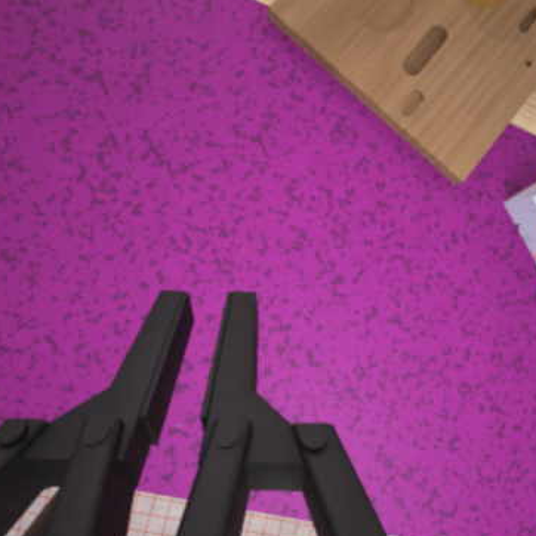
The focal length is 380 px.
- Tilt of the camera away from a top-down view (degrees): 4 degrees
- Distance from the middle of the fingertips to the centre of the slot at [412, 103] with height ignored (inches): 6.6 inches
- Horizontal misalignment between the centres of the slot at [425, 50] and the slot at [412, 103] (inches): 1.5 inches
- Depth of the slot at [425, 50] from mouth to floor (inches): 0.3 inches
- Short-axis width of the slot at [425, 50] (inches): 0.6 inches
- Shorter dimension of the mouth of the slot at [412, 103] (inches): 0.4 inches
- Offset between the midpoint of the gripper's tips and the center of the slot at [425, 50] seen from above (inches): 7.9 inches
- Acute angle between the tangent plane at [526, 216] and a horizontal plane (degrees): 90 degrees
